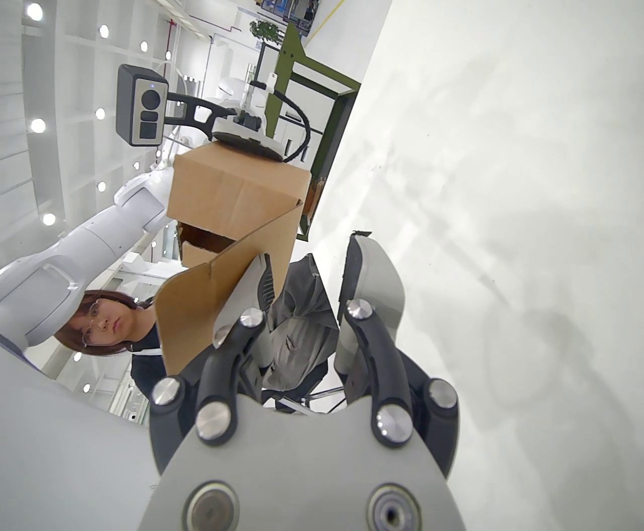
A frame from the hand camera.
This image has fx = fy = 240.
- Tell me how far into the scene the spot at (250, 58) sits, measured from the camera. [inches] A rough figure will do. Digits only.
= 194
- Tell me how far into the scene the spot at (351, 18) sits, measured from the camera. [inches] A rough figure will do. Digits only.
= 100
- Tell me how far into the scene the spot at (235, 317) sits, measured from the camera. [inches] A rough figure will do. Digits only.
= 4
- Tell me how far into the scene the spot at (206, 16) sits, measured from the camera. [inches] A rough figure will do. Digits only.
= 180
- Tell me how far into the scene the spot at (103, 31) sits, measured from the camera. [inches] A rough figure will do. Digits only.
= 135
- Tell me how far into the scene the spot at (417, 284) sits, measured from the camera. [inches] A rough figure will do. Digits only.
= 10
